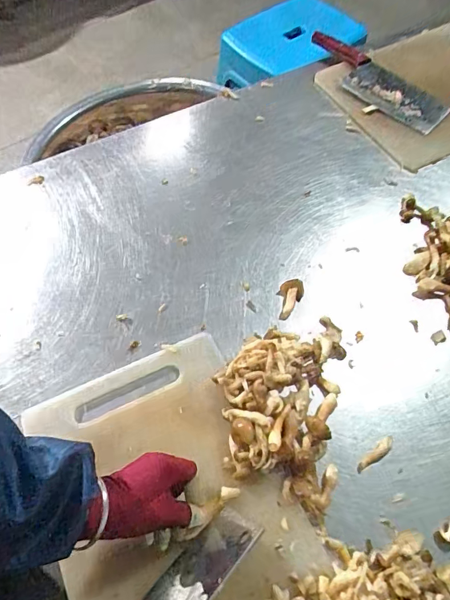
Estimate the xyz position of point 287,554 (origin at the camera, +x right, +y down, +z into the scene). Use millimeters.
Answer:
(64, 259, 436)

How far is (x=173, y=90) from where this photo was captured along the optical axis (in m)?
1.234

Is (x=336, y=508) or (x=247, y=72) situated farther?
(x=247, y=72)

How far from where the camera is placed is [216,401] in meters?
0.509

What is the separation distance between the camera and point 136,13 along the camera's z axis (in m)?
2.188

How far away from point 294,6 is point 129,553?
1307 millimetres

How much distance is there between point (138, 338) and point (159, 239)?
0.162m

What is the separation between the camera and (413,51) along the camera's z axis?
801 mm

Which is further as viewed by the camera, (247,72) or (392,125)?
(247,72)

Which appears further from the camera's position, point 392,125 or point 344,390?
point 392,125

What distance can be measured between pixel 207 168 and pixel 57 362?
392 millimetres

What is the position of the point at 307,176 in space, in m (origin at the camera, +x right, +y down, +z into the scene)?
(0.133, -0.201, 0.699)

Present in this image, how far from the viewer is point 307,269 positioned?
61.6 centimetres

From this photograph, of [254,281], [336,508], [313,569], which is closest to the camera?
[313,569]

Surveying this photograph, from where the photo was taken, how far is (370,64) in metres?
0.798

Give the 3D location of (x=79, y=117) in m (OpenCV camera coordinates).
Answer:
(-0.417, -0.524, 1.221)

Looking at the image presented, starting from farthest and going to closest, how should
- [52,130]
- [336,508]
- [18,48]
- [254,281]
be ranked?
[18,48], [52,130], [254,281], [336,508]

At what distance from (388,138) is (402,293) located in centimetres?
30.6

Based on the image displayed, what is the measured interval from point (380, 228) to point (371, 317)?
0.500 ft

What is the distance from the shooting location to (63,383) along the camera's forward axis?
53.5 cm

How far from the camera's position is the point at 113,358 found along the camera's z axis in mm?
546

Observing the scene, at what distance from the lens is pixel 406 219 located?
0.648 metres

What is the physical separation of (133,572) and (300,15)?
4.286ft
